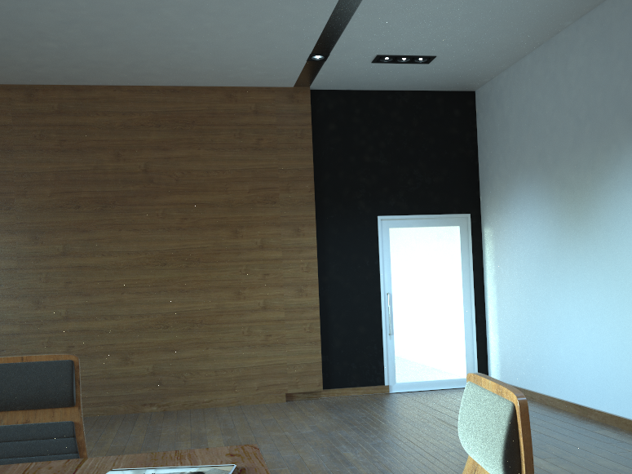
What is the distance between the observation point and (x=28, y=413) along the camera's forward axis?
2.80 metres

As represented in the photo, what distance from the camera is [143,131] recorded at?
833cm

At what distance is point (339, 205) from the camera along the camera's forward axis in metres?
8.78

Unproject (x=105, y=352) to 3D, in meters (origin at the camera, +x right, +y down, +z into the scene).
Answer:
(-2.36, 1.29, 8.07)

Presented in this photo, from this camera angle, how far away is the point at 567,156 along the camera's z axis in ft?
23.0

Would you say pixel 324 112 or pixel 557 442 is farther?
pixel 324 112

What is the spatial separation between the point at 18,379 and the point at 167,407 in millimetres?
5532

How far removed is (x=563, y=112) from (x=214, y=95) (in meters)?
3.90

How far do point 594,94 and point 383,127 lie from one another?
2.93 meters

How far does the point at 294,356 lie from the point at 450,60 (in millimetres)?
3756

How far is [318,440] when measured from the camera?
6230mm

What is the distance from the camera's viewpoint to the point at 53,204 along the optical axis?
8.10 metres

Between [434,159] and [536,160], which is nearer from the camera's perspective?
[536,160]

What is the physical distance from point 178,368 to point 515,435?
715cm

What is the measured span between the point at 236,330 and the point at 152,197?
1808mm

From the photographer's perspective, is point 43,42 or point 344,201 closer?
point 43,42

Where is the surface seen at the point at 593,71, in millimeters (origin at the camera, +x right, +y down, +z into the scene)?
(2498, -1489, 6560)

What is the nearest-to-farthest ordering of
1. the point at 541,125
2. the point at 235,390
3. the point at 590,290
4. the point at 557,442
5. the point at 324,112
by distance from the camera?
the point at 557,442 → the point at 590,290 → the point at 541,125 → the point at 235,390 → the point at 324,112

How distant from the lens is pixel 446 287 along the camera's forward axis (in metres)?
8.96

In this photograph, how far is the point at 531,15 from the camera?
21.8 ft

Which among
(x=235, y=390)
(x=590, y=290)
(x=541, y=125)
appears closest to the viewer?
(x=590, y=290)

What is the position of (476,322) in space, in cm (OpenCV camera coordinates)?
(201, 107, 897)

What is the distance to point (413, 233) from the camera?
894 centimetres
